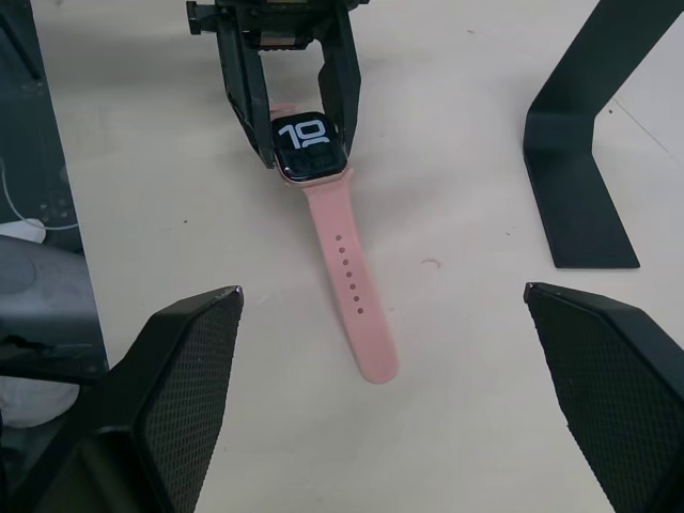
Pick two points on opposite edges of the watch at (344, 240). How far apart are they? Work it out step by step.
Actual span: about 14.4 cm
Edge pixels: (290, 105), (397, 372)
Span in the image = sqrt((397 - 290)^2 + (372 - 105)^2) = 288 px
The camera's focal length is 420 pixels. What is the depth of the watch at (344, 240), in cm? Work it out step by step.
Depth = focal length * actual span / span in the image = 420 * 14.4 / 288 = 21.0 cm
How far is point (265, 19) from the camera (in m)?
0.203
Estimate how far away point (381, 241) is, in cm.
24.8
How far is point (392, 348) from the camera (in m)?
0.217
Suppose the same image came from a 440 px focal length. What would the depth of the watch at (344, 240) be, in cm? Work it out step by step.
Depth = focal length * actual span / span in the image = 440 * 14.4 / 288 = 22.0 cm
